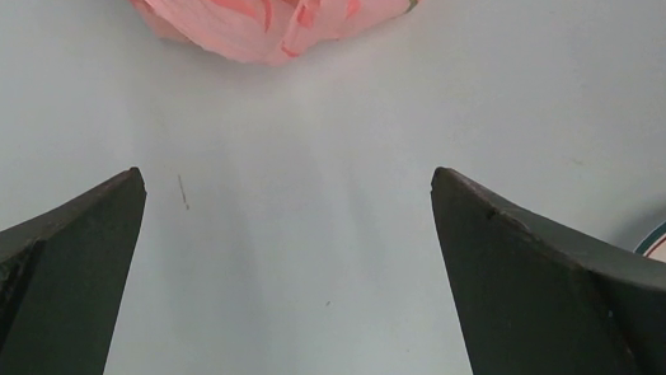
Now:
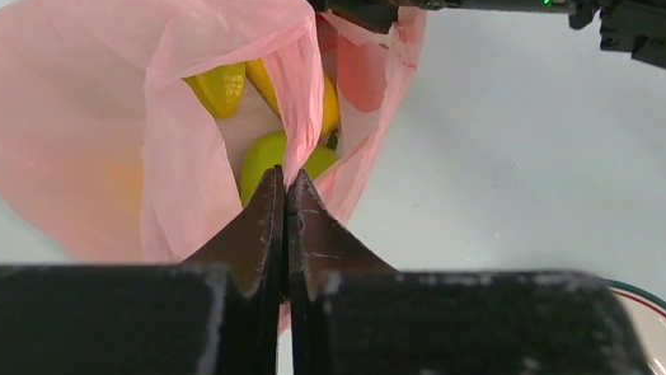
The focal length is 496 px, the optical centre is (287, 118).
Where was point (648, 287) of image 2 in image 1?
out of view
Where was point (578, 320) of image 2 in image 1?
on the gripper
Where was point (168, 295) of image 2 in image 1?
on the gripper
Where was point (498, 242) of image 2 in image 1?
out of view
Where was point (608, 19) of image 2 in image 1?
moved
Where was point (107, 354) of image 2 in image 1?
on the gripper
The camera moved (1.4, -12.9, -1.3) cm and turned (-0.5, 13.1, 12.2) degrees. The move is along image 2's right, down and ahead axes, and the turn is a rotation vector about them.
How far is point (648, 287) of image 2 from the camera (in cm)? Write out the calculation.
Same point in image 1: out of view, so can't triangulate
Estimated depth ≈ 37.4 cm
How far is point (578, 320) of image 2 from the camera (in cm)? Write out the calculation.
Same point in image 1: it moves with the camera, so can't triangulate
Estimated depth ≈ 3.2 cm
